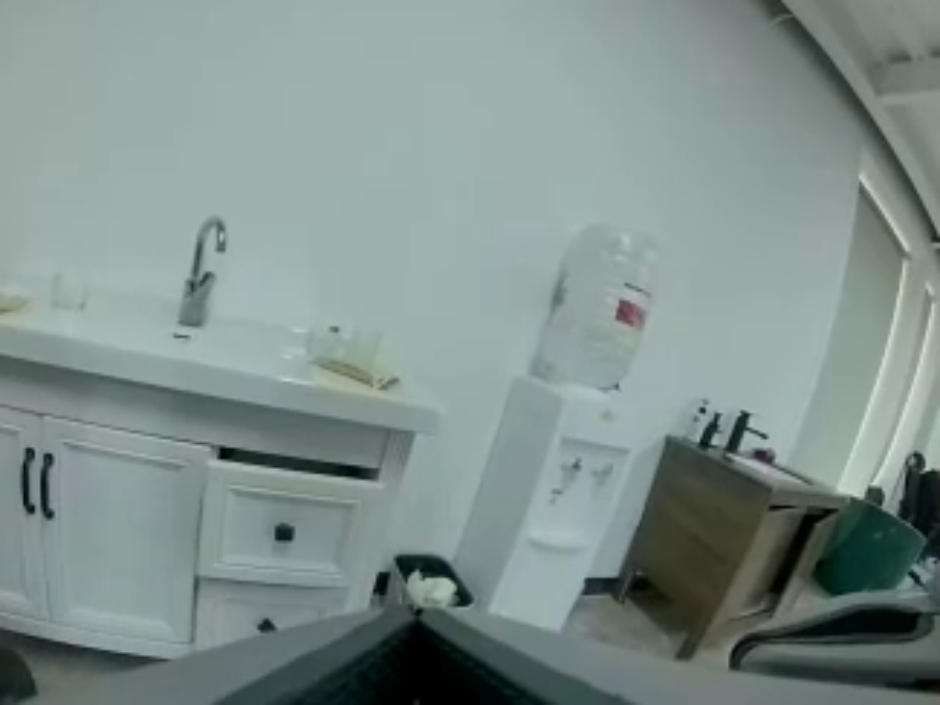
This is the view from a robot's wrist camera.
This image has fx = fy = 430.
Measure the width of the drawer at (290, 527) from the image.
Somewhere near 27.4 centimeters.
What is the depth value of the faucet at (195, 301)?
That's 92.0 centimeters.
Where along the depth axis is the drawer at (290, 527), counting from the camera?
About 68.7 centimeters from the camera.
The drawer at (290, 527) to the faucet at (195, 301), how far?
Somewhere around 57.4 centimeters.
